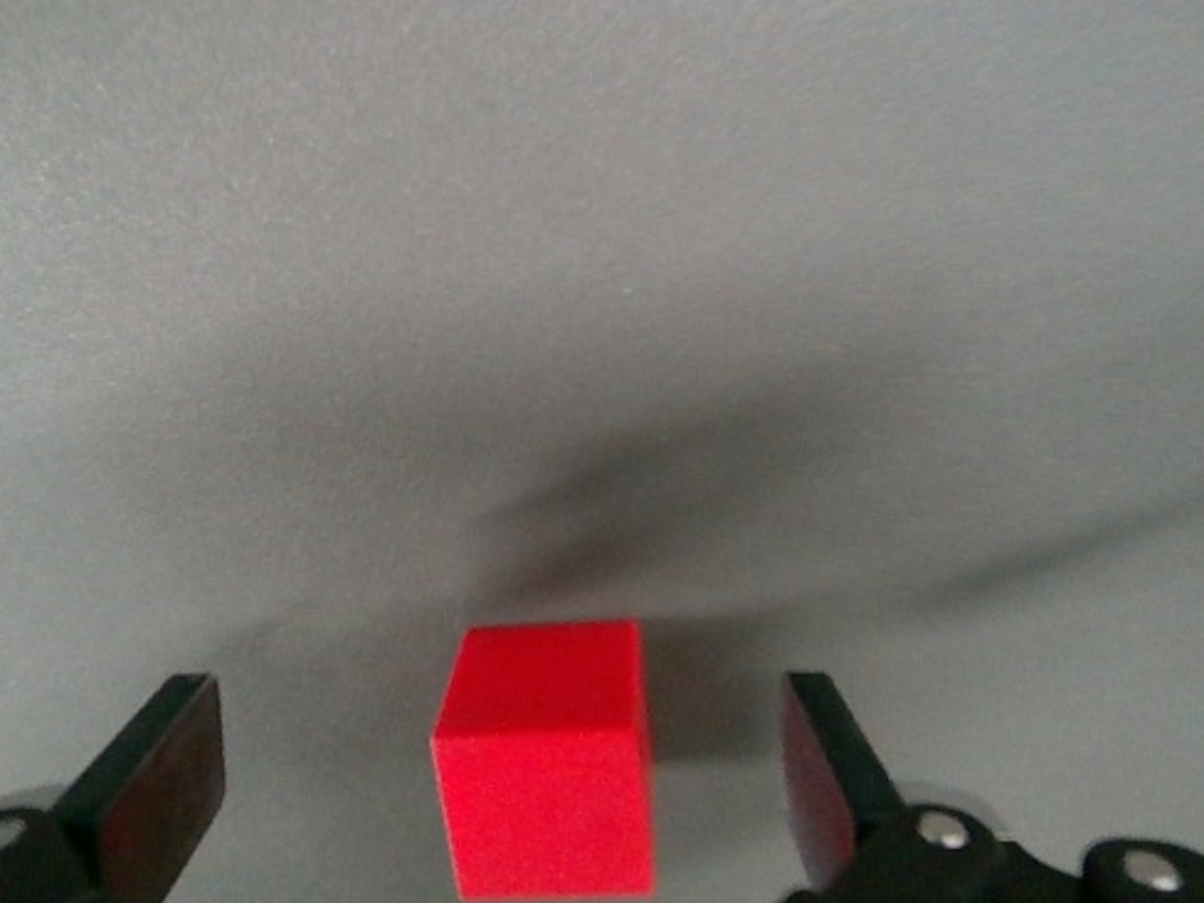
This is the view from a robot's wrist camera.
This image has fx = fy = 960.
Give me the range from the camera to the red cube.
148mm.
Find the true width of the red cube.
34mm wide.
